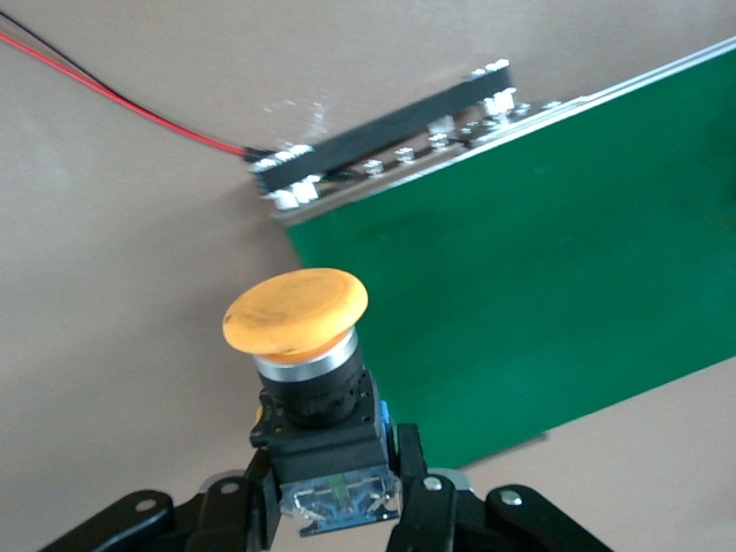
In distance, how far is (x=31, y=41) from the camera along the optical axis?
0.205 metres

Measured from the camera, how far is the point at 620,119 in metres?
0.180

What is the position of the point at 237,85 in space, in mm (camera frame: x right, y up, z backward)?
(-67, 98, -222)

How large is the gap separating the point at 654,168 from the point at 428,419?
153mm

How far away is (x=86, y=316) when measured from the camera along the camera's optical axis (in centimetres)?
25.2

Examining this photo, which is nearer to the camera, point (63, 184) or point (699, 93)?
point (699, 93)

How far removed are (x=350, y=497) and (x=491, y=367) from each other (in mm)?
108

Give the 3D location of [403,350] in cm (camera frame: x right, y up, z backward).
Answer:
(1.4, -3.2, -20.6)

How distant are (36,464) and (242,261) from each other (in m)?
0.191

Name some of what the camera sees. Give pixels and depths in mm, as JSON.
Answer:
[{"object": "yellow-capped push-button switch", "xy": [303, 368], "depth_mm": 111}]

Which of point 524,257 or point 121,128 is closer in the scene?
point 524,257

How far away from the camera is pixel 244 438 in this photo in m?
0.293

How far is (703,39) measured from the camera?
24.1 centimetres

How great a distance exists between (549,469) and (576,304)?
189 mm

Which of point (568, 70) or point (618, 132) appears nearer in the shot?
point (618, 132)

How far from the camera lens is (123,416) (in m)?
0.277

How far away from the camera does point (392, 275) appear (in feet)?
0.633

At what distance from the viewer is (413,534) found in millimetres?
90
